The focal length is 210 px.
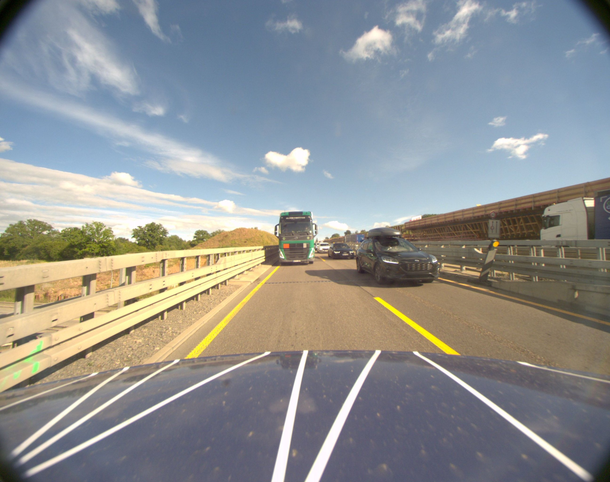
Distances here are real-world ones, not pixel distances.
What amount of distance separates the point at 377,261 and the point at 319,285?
2.34 metres

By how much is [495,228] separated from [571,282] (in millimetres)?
22756

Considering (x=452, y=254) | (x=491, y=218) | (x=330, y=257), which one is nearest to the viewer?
(x=452, y=254)

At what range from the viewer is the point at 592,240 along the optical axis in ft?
41.1

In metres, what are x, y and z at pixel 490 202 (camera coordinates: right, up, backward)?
(19.74, 4.32, -23.00)

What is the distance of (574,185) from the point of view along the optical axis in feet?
57.9

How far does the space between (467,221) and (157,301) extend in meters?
37.5

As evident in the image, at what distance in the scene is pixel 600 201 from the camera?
12208 millimetres

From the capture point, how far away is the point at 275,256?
916 inches

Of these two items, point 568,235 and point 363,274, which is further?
point 568,235

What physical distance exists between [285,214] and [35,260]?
118661mm

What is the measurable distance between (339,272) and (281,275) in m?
3.07

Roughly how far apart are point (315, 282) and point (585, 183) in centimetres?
2423

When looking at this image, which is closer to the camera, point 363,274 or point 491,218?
point 363,274

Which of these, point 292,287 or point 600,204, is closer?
point 292,287

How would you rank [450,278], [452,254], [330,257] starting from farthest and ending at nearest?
[330,257]
[452,254]
[450,278]

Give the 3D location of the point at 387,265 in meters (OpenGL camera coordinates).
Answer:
(2.65, -0.72, -6.98)

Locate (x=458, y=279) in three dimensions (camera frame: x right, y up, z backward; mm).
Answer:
(5882, -1382, -8260)

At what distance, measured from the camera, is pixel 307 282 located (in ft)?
28.9

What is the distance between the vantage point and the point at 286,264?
1625 centimetres

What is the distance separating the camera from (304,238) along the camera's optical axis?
46.5 feet

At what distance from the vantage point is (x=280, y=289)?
25.1ft

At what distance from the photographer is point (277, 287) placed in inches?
310
